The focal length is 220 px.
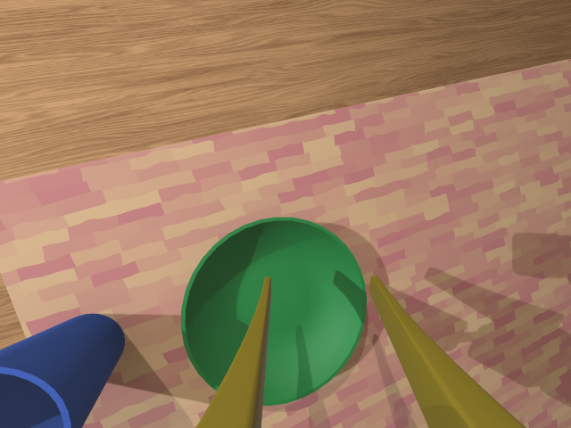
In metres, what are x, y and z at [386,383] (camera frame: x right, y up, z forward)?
(0.110, -0.185, 0.242)

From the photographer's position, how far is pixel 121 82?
81.8cm

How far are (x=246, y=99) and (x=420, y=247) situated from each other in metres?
0.897

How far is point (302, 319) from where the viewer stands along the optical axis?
0.216m

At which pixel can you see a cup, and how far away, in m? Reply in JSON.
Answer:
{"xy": [61, 371], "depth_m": 0.118}

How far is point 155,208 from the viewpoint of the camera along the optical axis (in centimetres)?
19.1

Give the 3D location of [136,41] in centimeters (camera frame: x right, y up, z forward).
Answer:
(-55.8, 64.5, 82.7)

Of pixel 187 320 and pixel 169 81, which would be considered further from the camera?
pixel 169 81

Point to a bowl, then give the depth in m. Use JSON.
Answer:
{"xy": [299, 305], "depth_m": 0.215}

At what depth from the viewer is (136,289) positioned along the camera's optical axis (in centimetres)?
18.8

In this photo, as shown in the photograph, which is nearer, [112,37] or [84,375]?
[84,375]

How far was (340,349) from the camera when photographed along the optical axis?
0.202 metres

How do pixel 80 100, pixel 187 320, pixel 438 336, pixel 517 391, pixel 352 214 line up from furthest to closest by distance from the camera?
pixel 80 100 → pixel 517 391 → pixel 438 336 → pixel 352 214 → pixel 187 320

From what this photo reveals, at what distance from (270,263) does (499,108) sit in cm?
33.5

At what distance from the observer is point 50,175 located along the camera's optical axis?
0.174 m

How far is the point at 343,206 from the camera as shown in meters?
0.229

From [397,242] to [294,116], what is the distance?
854mm

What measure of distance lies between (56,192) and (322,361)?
0.265 m

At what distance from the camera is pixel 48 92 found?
770 mm
